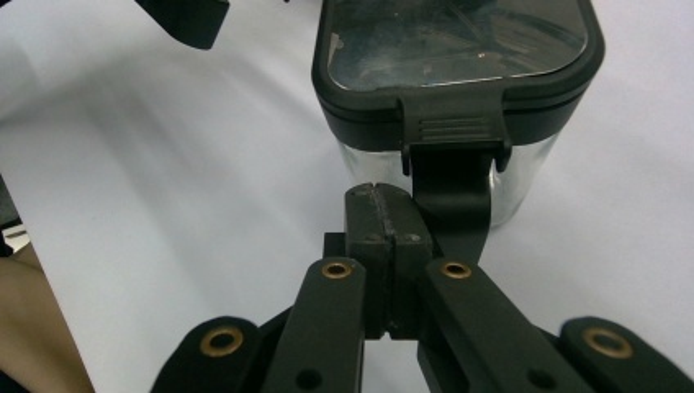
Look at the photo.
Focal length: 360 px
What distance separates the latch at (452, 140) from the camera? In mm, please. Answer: About 81 millimeters.
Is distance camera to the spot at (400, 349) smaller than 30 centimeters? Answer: Yes.
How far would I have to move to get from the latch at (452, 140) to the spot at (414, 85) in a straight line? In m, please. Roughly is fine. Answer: About 0.03 meters.
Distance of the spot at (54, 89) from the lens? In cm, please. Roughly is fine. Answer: About 28 centimeters.
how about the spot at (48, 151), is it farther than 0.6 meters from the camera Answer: No.
